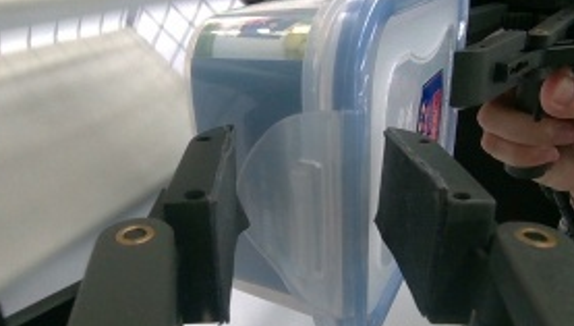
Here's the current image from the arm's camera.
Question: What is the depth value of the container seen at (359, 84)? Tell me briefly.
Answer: Close to 11.1cm.

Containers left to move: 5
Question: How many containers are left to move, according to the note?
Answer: 5 containers

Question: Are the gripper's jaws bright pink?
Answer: No, they're black.

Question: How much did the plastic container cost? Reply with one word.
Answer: Unknown

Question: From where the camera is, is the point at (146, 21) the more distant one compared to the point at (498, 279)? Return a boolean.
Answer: true

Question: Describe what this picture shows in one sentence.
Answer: A clear plastic container with a blue-edged lid sits between the black jaws of a gripper, with another black device and a person's hand at the right.

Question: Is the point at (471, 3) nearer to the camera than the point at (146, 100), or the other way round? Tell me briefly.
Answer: The point at (471, 3).

